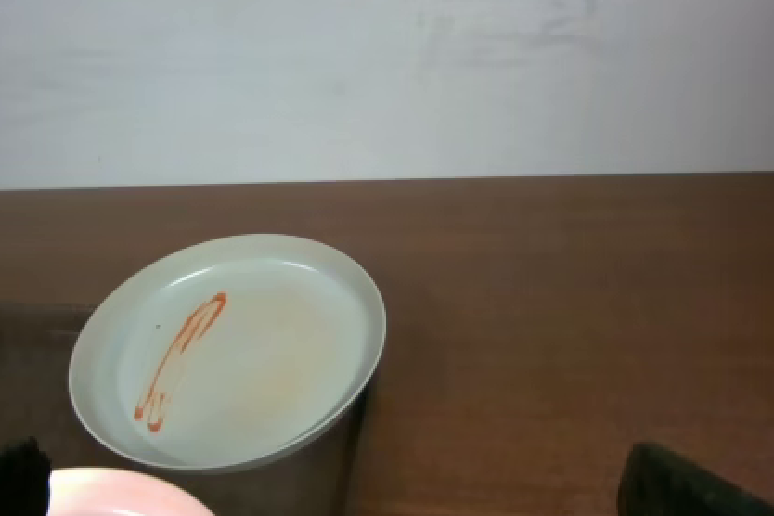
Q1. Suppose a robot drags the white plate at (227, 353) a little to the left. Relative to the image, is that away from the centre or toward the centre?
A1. away from the centre

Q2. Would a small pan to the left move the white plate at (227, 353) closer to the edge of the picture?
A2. no

